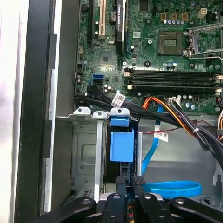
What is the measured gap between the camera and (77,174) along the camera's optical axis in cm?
31.7

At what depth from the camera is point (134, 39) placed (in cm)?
31.6

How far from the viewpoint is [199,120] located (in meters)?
0.31

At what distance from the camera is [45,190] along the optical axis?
154 mm

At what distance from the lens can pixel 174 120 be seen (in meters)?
0.26

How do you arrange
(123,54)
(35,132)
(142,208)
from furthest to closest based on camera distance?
(123,54) → (35,132) → (142,208)

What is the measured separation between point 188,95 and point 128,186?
20.6cm

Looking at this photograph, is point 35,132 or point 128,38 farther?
point 128,38

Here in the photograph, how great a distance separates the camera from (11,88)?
341 mm

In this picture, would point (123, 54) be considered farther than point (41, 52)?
Yes

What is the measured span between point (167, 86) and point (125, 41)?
0.09 meters

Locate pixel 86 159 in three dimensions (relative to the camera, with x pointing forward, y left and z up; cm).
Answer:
(31.9, 4.3, -8.2)

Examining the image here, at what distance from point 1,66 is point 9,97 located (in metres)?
0.06

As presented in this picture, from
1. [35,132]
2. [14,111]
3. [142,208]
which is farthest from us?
[14,111]

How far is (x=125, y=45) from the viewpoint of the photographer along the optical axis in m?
0.29

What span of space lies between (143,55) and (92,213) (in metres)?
0.27

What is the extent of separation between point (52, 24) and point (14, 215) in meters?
0.16

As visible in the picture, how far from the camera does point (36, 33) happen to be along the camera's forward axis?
6.23 inches

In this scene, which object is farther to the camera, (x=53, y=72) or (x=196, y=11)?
(x=196, y=11)

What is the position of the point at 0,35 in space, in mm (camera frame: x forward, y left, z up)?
(350, 207, 141)

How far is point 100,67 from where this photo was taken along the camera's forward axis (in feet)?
1.03

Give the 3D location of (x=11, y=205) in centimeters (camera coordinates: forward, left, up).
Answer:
(32.5, 17.7, -16.5)

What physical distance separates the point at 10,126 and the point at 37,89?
0.22 metres
